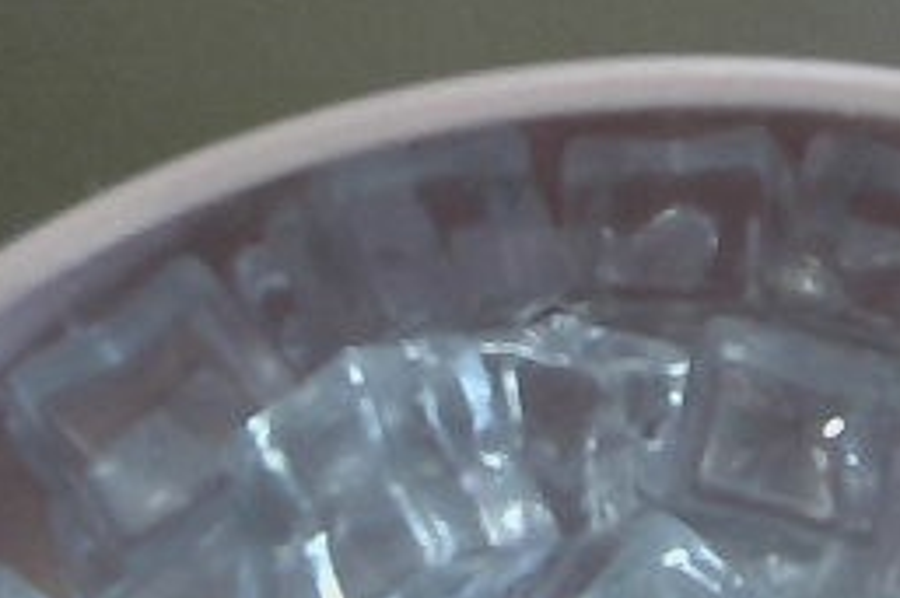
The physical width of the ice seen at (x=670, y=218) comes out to 2.3cm.
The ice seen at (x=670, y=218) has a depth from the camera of 17.4cm.
